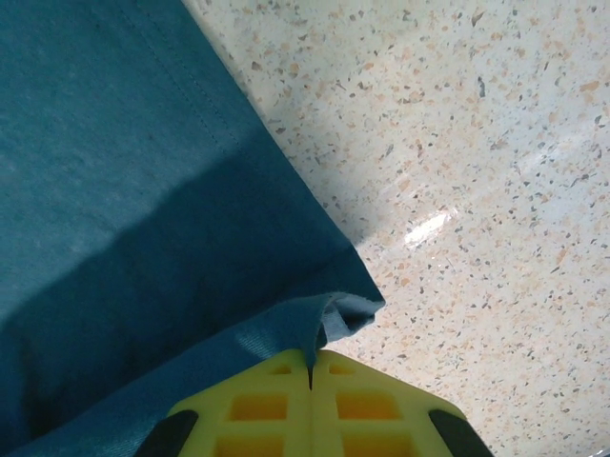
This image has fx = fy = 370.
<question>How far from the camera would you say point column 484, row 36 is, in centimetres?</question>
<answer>13.7</answer>
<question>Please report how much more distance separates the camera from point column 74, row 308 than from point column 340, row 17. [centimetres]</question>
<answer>3.6</answer>
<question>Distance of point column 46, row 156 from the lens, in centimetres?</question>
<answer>14.2</answer>
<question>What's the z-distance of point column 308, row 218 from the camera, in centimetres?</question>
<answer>15.8</answer>
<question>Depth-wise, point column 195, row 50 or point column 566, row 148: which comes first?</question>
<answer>point column 195, row 50</answer>
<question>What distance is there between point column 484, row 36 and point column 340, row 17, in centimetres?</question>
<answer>5.5</answer>
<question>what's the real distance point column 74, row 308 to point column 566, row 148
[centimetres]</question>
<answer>22.7</answer>
